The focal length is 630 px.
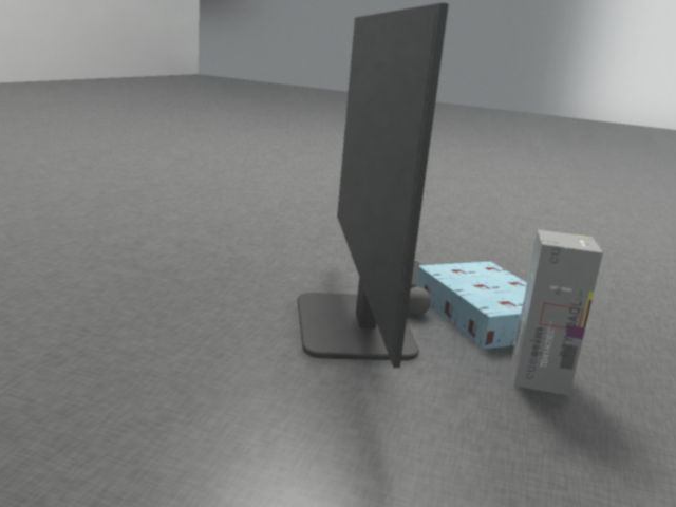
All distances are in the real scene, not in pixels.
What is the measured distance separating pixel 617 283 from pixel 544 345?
1.838ft

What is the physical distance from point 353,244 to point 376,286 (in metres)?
0.220

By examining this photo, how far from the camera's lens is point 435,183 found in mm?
2103

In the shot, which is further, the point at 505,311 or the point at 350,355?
the point at 505,311

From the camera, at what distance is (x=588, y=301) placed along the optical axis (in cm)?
80.2

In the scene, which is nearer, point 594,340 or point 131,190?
point 594,340

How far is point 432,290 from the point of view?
109.0 cm

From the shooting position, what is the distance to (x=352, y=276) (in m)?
1.206

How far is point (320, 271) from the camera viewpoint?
1.213 meters

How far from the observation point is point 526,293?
870mm

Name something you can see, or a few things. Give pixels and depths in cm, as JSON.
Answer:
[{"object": "box", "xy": [476, 300], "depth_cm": 99.6}, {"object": "ball", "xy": [418, 301], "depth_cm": 103.0}, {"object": "monitor", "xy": [381, 186], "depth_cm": 79.5}]

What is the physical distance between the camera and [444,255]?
1.379 metres

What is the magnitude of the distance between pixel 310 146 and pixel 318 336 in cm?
175.0

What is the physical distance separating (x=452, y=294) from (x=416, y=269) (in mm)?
221

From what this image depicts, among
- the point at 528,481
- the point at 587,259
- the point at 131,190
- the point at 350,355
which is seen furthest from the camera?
the point at 131,190

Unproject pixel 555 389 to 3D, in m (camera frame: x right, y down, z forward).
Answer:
(0.292, 0.182, 0.847)

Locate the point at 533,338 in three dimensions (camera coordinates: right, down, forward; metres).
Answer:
(0.258, 0.112, 0.832)

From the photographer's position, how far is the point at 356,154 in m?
1.023
